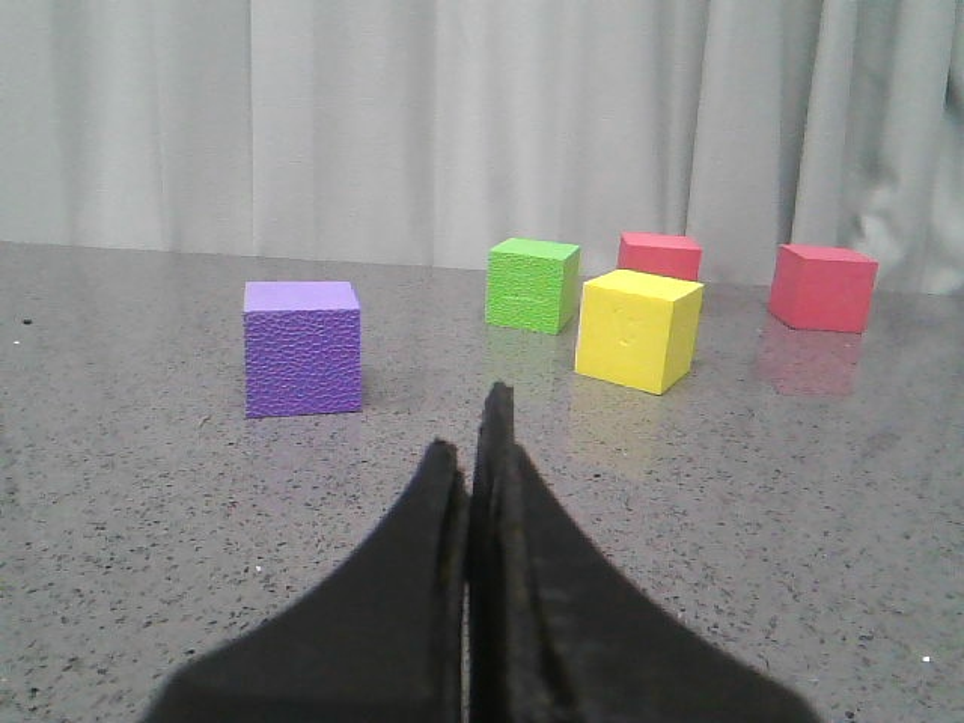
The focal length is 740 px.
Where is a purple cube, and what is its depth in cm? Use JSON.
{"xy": [303, 324], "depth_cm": 38.7}
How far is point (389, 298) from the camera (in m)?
0.64
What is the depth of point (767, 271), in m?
0.77
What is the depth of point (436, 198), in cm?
75.1
